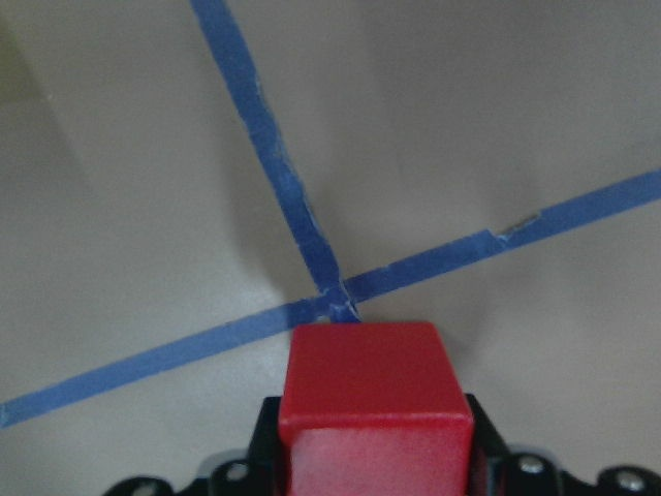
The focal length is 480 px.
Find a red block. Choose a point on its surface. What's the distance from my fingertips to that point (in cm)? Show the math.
Where the fingertips would meet: at (367, 421), depth ≈ 16.0 cm
Red block: at (375, 421), depth ≈ 12.2 cm
Ahead = object depth − fingertip depth = 12.2 − 16.0 = -3.8 cm
Right of the fingertips ≈ -0.1 cm
Down from the fingertips ≈ -1.4 cm
Straight-line distance = √(ahead² + right² + down²) = √((-3.8)² + (-0.1)² + (-1.4)²) = 4.1 cm
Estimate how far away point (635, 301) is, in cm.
16.1
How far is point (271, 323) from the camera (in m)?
0.167
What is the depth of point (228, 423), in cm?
18.3
